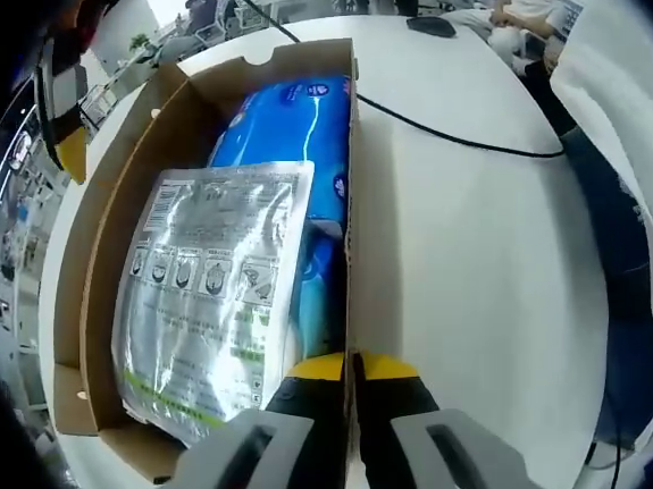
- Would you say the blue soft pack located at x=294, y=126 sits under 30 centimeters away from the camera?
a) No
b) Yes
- b
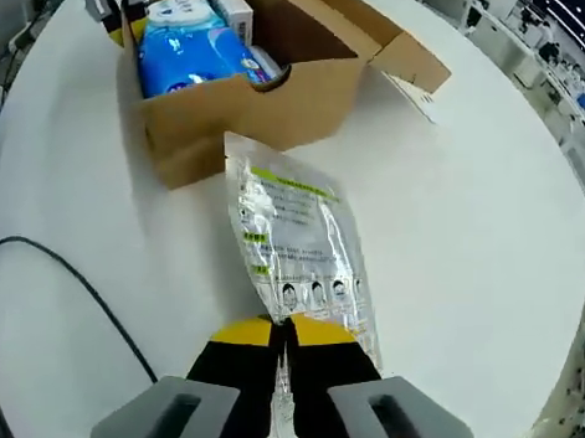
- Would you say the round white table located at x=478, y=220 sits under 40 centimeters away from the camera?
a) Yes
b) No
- a
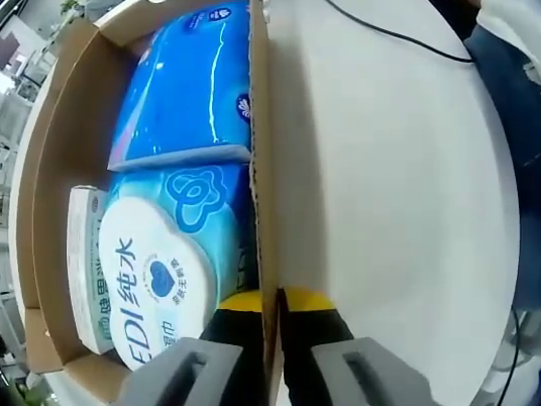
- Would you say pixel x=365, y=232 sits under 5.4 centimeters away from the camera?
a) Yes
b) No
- b
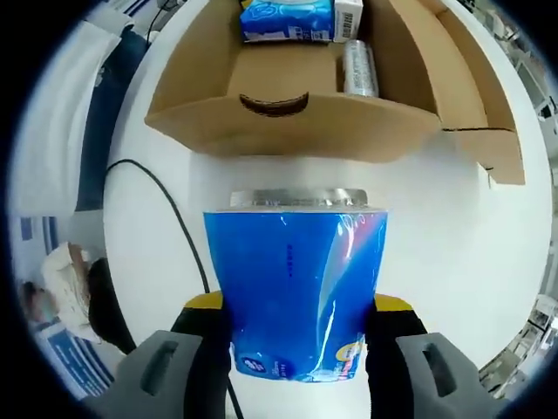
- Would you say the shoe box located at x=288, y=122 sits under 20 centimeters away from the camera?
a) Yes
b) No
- a
